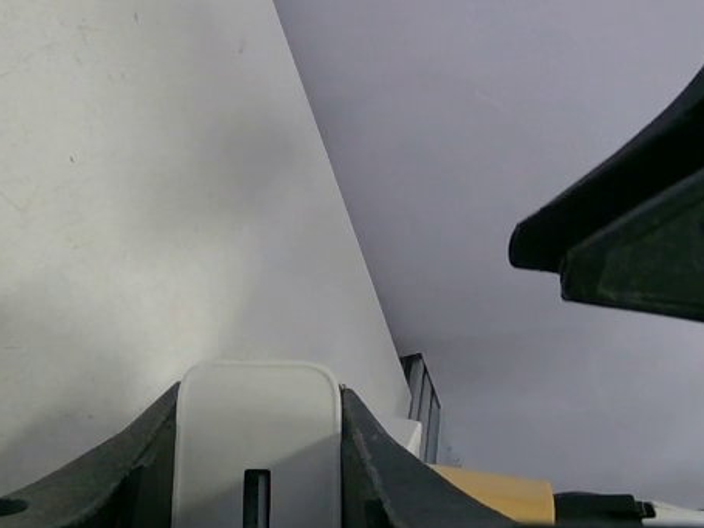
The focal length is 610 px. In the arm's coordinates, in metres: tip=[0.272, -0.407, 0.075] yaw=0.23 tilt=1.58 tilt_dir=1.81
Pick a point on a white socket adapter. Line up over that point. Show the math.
White socket adapter: pixel (256, 496)
Going straight down, the gripper lands at: (70, 450)
Offset right in the image ≈ -0.017 m (as if seen from straight overhead; perspective puts the point's pixel right of the landing spot)
Offset up in the image ≈ -0.035 m
Image right, in the arm's axes = (cos(yaw), sin(yaw)) = (cos(0.23), sin(0.23)) = (0.974, 0.228)
Image up, in the arm's axes = (-sin(yaw), cos(yaw)) = (-0.228, 0.974)
Move = offset right × image right + offset up × image up = -0.017 × (0.974, 0.228) + (-0.035) × (-0.228, 0.974) = (-0.009, -0.038) m
Target = tip + move = (0.272, -0.407) + (-0.009, -0.038) = (0.263, -0.445) m
Length of the move = √((-0.009)² + (-0.038)²) = 0.039 m
Lined up to begin with (within 0.02 m)? 0.039 ≥ 0.02, so no
